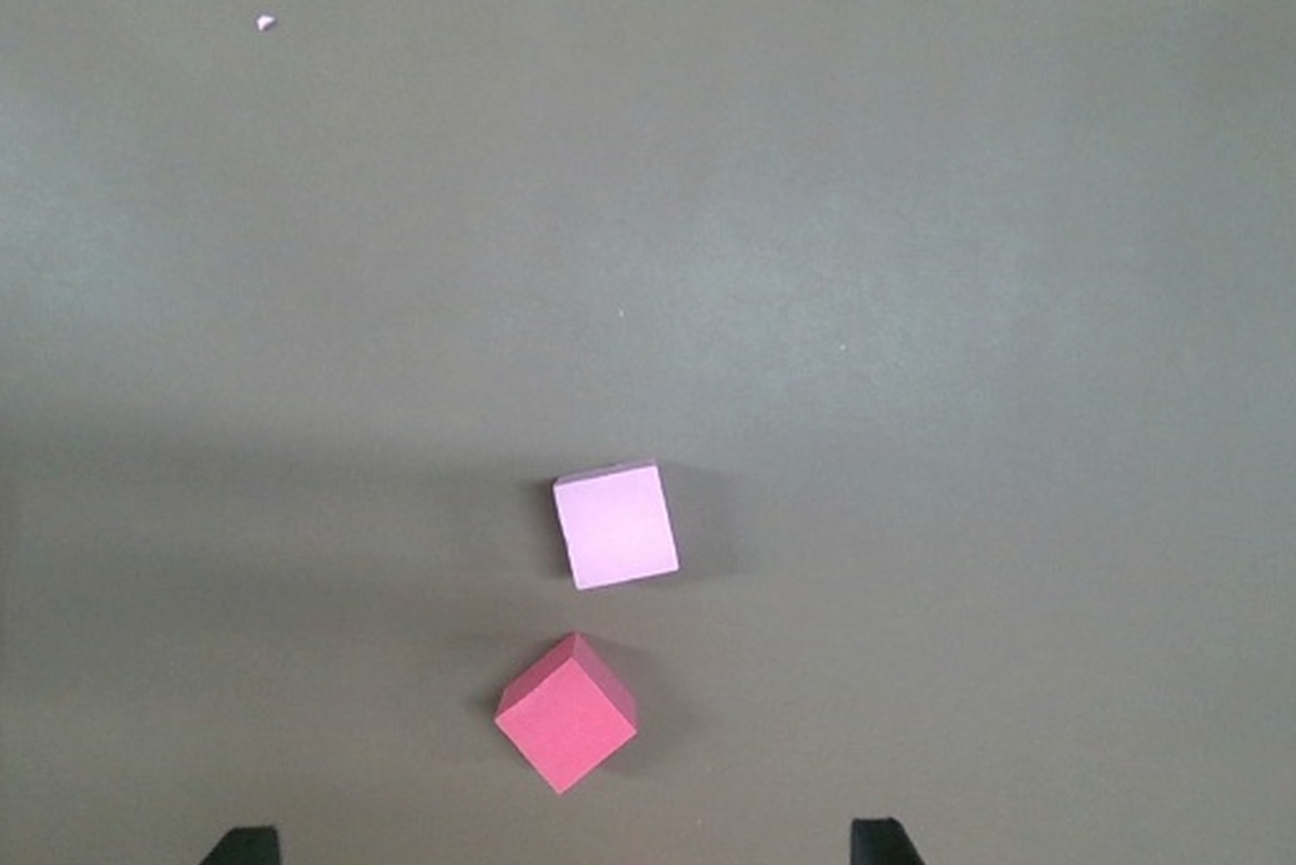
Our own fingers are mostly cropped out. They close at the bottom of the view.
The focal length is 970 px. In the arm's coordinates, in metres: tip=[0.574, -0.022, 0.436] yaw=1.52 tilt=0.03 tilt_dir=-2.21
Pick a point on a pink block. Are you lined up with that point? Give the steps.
Pink block: pixel (614, 509)
Spot straight below the gripper: (623, 520)
Gap right in the image ≈ -0.004 m
Gap up in the image ≈ 0.006 m
Image right, in the arm's axes = (cos(yaw), sin(yaw)) = (cos(1.52), sin(1.52)) = (0.051, 0.999)
Image up, in the arm's axes = (-sin(yaw), cos(yaw)) = (-0.999, 0.051)
Move = gap right * image right + gap up * image up = -0.004 * (0.051, 0.999) + 0.006 * (-0.999, 0.051) = (-0.006, -0.004) m
Target = tip + move = (0.574, -0.022) + (-0.006, -0.004) = (0.568, -0.026) m
Distance to move = sqrt((-0.006)^2 + (-0.004)^2) = 0.007 m
Lined up (within 0.02 m)? 0.007 < 0.02, so yes
